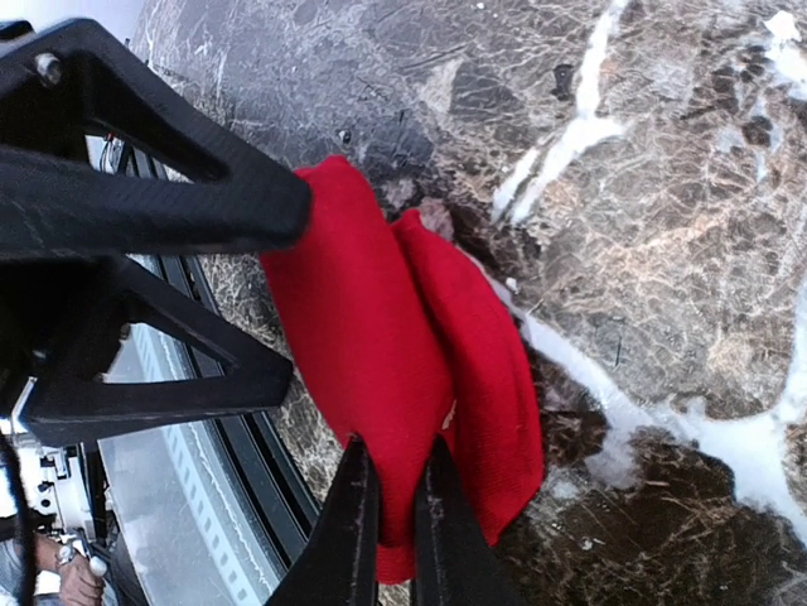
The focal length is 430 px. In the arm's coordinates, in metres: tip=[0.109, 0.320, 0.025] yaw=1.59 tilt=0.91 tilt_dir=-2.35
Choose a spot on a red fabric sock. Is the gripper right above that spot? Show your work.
Red fabric sock: at (405, 341)
Going straight down, the gripper lands at: (456, 434)
Error right in the image: about 0.004 m
Error up in the image: about 0.023 m
Image right, in the arm's axes = (cos(yaw), sin(yaw)) = (cos(1.59), sin(1.59)) = (-0.019, 1.000)
Image up, in the arm's axes = (-sin(yaw), cos(yaw)) = (-1.000, -0.019)
Move = error right * image right + error up * image up = 0.004 * (-0.019, 1.000) + 0.023 * (-1.000, -0.019) = (-0.023, 0.004) m
Goal = tip + move = (0.109, 0.320) + (-0.023, 0.004) = (0.086, 0.324) m
Distance to move = sqrt((-0.023)^2 + 0.004^2) = 0.023 m
Lined up (within 0.02 m)? 0.023 >= 0.02, so no
